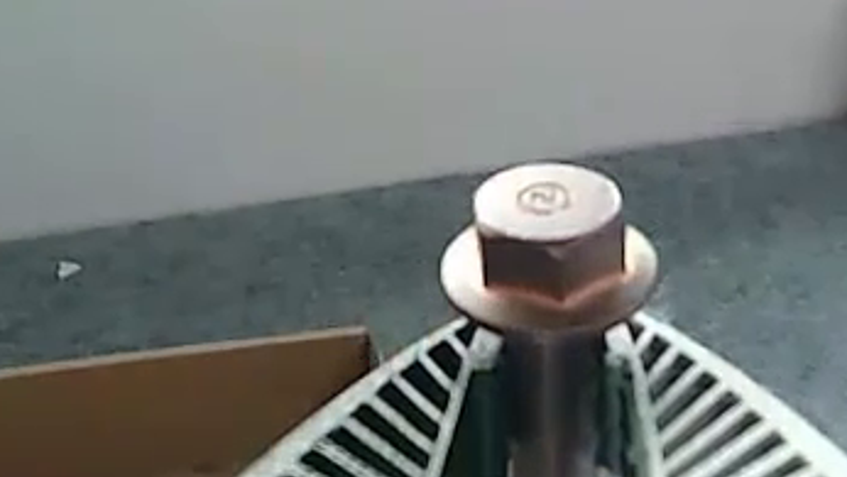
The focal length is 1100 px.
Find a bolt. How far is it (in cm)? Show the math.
Pixel: (549, 218)
Edges: (477, 237), (622, 229)
Size in the image = sqrt((622 - 477)^2 + (237 - 229)^2) = 145 px
Actual size: about 1.5 cm
Distance = focal length * actual size / size in the image = 1100 * 1.5 / 145 = 11.4 cm
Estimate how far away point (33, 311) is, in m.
0.447
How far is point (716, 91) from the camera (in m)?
0.657
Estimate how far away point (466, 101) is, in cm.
57.2
